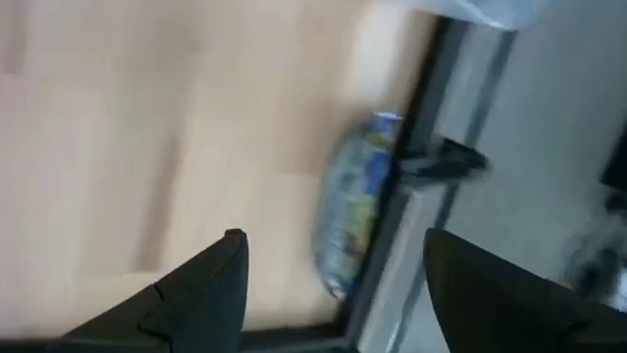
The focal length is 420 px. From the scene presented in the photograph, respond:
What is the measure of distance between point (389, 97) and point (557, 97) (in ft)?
6.263

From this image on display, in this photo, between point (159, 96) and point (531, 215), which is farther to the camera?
point (531, 215)

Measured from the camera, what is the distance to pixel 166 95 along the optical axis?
211 mm

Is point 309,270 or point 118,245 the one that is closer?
point 118,245

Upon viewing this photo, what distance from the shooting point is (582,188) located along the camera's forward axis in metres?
2.287

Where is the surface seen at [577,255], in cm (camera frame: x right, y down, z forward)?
(161.8, 48.4, 258.0)

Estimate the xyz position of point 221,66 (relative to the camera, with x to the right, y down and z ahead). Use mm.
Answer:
(-48, -57, 220)

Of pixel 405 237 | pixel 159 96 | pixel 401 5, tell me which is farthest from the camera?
pixel 405 237

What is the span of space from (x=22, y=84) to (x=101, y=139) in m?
0.039

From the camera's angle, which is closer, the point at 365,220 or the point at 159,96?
the point at 159,96

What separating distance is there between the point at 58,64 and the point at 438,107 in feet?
0.712

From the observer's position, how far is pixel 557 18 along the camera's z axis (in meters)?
1.662

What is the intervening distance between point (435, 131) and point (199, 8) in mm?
166

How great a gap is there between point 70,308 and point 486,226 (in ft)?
6.629

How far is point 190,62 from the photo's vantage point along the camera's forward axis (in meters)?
0.212

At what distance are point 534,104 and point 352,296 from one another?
5.863 ft

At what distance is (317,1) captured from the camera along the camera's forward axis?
23.3 centimetres

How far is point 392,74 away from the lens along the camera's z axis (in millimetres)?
273

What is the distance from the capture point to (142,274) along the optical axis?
23.9 centimetres

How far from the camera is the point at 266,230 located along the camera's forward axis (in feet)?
0.884

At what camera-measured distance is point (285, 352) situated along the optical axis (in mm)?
290

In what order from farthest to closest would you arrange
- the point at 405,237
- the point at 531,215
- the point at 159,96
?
the point at 531,215 > the point at 405,237 > the point at 159,96

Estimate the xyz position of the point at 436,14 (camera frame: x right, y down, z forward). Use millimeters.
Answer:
(80, -105, 274)
